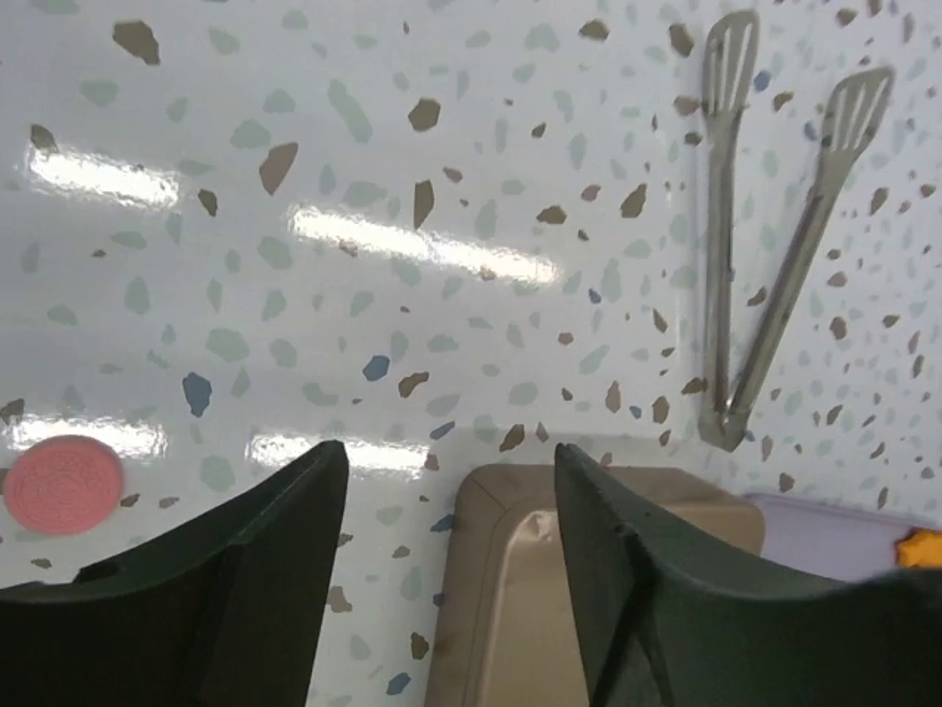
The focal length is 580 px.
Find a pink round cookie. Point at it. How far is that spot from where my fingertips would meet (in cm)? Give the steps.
Where the fingertips would meet: pixel (448, 453), depth ~ 14.8 cm
Pink round cookie: pixel (64, 485), depth ~ 25.9 cm
Ahead = object depth - fingertip depth = 25.9 - 14.8 = 11.1 cm
Right of the fingertips ~ -18.2 cm
Down from the fingertips ~ 3.4 cm
Distance = sqrt(ahead**2 + right**2 + down**2) = sqrt(11.1**2 + (-18.2)**2 + 3.4**2) = 21.6 cm
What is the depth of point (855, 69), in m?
0.408
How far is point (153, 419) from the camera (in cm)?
27.2
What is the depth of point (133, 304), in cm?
26.1
